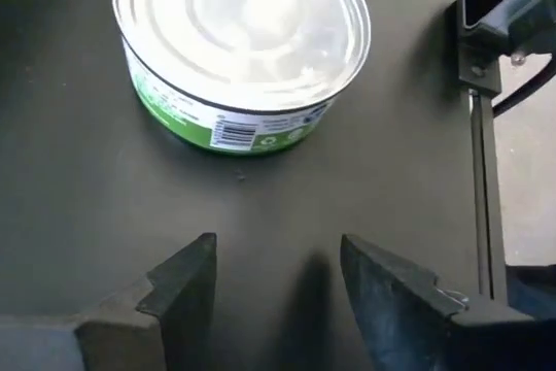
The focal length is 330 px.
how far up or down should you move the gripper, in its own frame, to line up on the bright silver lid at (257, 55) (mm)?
up 59 millimetres
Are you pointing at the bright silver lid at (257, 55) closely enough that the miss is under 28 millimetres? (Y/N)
N
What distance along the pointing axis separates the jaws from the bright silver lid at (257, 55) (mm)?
8 millimetres
